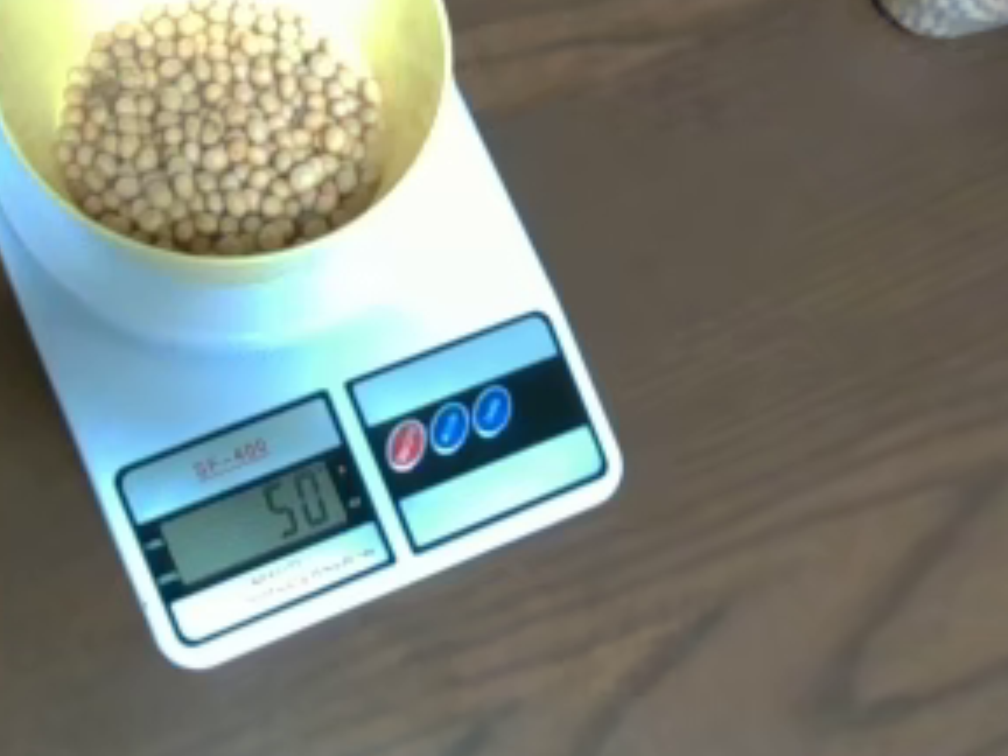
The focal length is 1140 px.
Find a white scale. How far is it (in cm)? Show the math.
Position in the image: (327, 460)
Edge pixels: (56, 396), (514, 213)
Size in the image = sqrt((514 - 56)^2 + (396 - 213)^2) = 493 px
Actual size: about 15.0 cm
Distance from the camera = focal length * actual size / size in the image = 1140 * 15.0 / 493 = 34.7 cm
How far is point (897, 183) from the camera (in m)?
0.40
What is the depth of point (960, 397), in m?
0.38
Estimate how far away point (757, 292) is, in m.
0.38
